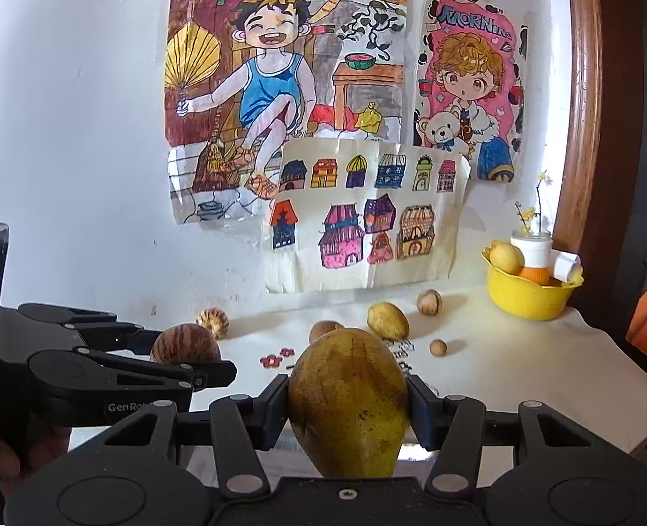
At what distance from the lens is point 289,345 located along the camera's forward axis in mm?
529

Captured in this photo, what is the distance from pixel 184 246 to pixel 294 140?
239mm

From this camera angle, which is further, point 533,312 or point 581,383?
point 533,312

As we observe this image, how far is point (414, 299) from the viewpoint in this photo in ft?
2.167

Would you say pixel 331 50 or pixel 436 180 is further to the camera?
pixel 436 180

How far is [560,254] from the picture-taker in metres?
0.577

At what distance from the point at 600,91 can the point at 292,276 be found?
0.700 m

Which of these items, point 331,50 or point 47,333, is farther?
point 331,50

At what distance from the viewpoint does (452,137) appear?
58.2 cm

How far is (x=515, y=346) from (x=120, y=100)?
73.7 centimetres

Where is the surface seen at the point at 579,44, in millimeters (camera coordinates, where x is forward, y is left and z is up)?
(464, -499, 468)

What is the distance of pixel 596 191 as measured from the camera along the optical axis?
1.781 feet

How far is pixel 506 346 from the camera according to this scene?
51.2 centimetres

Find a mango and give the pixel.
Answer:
[351,402]

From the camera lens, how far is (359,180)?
0.561 metres

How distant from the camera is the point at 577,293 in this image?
0.630 metres

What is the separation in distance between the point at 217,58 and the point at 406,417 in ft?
1.687

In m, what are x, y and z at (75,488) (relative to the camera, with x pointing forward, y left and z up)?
(0.042, 0.047, -0.039)
